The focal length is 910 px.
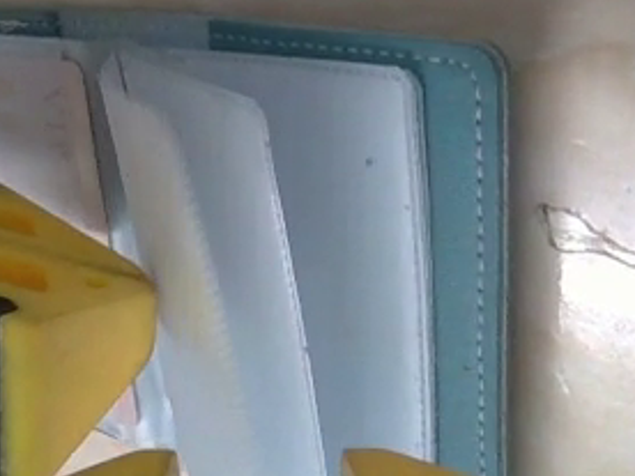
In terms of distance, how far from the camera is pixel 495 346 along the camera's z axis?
5.79 inches

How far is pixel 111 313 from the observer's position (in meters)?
0.146

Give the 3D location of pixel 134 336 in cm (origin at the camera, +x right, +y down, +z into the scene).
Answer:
(-3.1, 1.7, 15.5)

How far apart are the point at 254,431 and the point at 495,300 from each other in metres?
0.058

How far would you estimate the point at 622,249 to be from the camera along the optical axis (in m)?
0.140

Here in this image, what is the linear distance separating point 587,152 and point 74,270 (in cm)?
8.3

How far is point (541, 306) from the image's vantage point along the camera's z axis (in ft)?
0.498

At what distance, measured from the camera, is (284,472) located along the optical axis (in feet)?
0.588

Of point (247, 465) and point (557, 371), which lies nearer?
point (557, 371)

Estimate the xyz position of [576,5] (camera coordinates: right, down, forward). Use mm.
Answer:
(37, -33, 129)

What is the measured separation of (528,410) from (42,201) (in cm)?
11.2

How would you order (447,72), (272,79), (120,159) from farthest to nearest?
1. (120,159)
2. (272,79)
3. (447,72)

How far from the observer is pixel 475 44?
5.21 inches

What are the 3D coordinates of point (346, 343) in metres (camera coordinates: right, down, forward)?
(0.005, 0.019, 0.165)

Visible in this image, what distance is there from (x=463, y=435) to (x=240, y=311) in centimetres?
4.4

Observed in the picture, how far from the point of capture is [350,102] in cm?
14.4

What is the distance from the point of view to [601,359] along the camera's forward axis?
0.492 ft

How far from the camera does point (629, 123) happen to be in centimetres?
13.2

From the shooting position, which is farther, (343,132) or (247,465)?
(247,465)

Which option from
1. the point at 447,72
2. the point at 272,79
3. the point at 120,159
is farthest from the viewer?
the point at 120,159

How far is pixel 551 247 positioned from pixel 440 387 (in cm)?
3.0

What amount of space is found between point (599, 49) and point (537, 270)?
3.8 centimetres

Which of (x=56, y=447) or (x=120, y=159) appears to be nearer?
(x=56, y=447)
